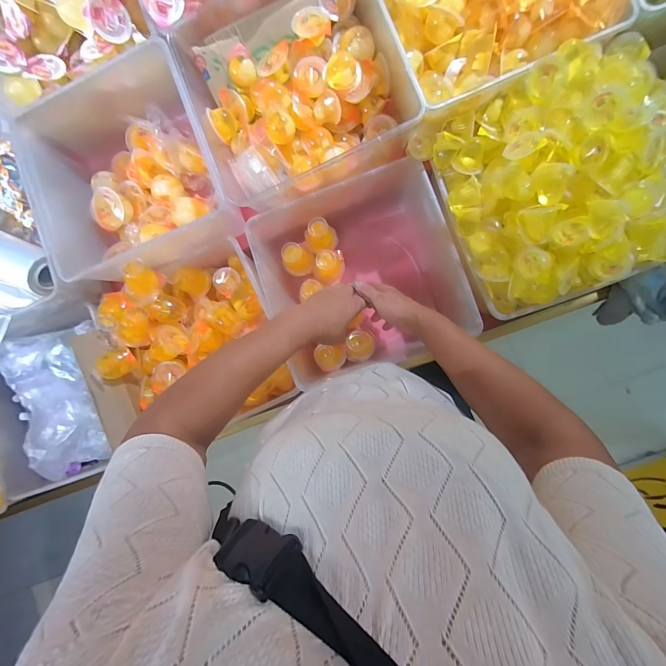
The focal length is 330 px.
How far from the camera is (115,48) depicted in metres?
0.547

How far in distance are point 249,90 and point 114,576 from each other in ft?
2.094

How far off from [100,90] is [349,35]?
16.65 inches

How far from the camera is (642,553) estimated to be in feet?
0.716

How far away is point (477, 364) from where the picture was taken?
1.314 feet

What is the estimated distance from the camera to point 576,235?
1.404 ft

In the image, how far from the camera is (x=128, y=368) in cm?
55.9

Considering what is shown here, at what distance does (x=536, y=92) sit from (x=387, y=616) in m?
0.580

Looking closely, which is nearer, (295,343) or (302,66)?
(295,343)

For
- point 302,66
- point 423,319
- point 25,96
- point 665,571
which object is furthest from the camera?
point 25,96

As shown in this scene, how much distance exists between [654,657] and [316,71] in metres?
0.689

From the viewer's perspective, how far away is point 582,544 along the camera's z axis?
0.229m

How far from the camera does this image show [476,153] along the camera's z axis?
47.6 centimetres

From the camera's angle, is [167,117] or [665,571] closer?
[665,571]

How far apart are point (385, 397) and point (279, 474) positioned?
0.525 ft

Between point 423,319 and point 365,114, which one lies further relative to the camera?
point 365,114

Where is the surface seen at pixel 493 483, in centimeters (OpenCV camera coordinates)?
(11.2, 10.5, 23.0)

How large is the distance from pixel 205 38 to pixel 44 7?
11.55 inches

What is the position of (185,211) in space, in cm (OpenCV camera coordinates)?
(-24.9, -20.6, 55.5)

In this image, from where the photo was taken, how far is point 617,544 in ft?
0.733

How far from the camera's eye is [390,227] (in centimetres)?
64.7

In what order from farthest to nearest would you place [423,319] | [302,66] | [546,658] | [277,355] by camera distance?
1. [302,66]
2. [423,319]
3. [277,355]
4. [546,658]

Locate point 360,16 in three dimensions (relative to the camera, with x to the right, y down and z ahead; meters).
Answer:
(0.043, -0.505, 0.525)
